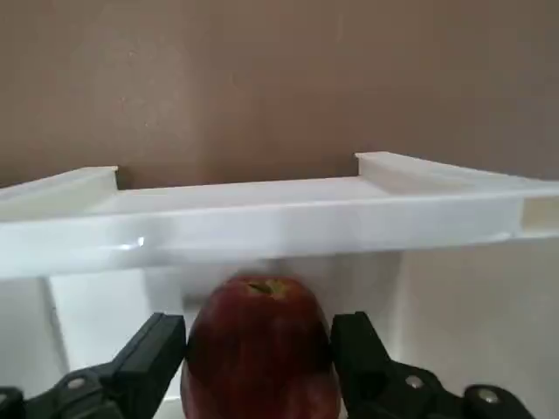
Can you estimate how far the surface at (425, 362) is from the surface at (314, 332)? Use a full sentence. Measured point to point, the surface at (314, 332) and the surface at (425, 362) are 94 millimetres apart.
the depth at the surface at (396, 124)? Use a full sentence. The depth at the surface at (396, 124) is 175 millimetres.
At what distance from the camera does the red apple at (259, 335) appear? Use a full sentence. In this image, the depth of the red apple at (259, 335) is roughly 123 millimetres.
